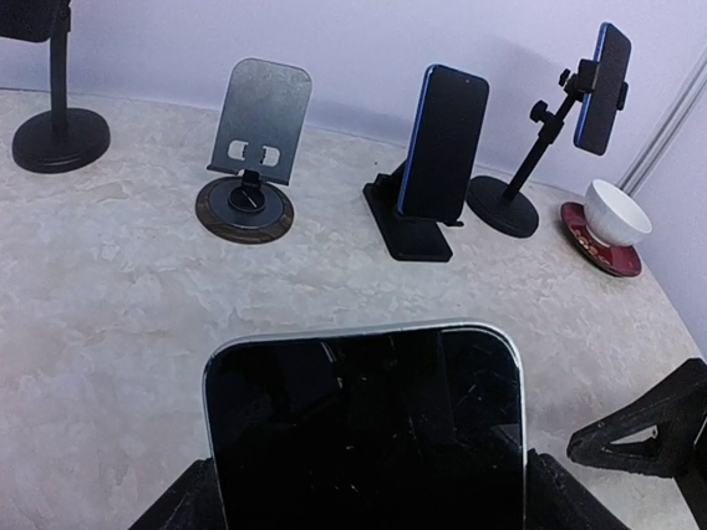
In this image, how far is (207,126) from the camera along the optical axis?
1.611 ft

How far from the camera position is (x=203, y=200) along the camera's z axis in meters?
0.388

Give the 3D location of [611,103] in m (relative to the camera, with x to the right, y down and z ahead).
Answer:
(0.288, -0.181, 0.411)

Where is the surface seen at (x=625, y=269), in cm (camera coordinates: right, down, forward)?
(39.1, 0.6, 55.1)

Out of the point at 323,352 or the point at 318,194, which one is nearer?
the point at 323,352

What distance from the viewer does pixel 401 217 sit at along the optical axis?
16.16 inches

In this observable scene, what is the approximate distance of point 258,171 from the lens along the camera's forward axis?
0.354 meters

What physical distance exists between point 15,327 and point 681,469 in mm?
423

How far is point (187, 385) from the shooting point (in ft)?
0.881

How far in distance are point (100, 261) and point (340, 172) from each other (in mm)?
290

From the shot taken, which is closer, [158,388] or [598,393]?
[158,388]

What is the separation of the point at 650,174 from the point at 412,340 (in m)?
0.863

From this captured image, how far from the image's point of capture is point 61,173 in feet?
1.185

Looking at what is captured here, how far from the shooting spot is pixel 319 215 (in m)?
0.436

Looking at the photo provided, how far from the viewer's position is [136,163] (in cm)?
40.5

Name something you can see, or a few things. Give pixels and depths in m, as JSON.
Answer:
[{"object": "empty phone stand", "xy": [262, 123], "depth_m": 0.343}]

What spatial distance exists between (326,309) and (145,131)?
302 millimetres

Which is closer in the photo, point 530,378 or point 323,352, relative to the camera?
point 323,352
